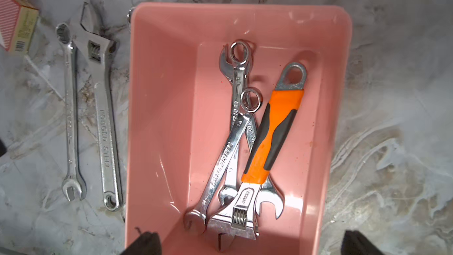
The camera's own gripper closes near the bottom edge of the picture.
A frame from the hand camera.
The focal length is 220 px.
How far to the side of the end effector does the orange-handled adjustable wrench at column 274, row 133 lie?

Right 1.9 centimetres.

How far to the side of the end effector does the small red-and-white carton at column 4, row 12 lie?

Left 33.6 centimetres.

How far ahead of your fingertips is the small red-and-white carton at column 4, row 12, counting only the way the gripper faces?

Approx. 25.8 centimetres.

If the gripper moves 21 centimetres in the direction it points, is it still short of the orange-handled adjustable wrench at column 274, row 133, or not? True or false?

False.

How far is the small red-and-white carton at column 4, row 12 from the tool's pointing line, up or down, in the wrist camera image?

Up 7.2 centimetres.

